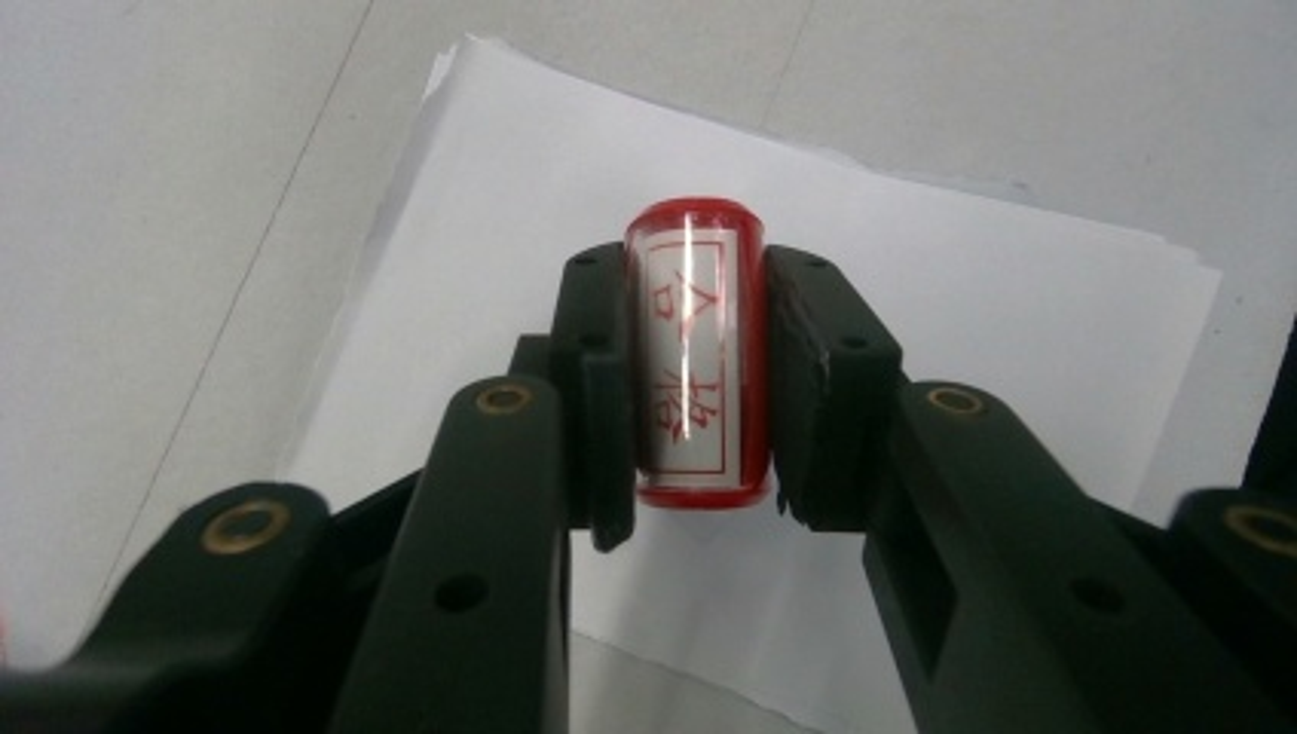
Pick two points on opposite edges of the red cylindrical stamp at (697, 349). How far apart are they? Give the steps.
True span ≈ 4.8 cm
Endpoints: (694, 199), (701, 505)
Span in the image = √((701 - 694)² + (505 - 199)²) = 306 px
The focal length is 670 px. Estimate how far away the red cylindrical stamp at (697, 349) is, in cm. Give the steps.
Distance from the camera = focal length × true span / span in the image = 670 × 4.8 / 306 = 10.5 cm
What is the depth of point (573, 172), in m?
0.14
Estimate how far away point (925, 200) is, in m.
0.13
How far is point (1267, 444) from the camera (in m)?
0.12
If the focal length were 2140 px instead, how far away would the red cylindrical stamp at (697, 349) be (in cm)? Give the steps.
Distance from the camera = focal length × true span / span in the image = 2140 × 4.8 / 306 = 33.6 cm
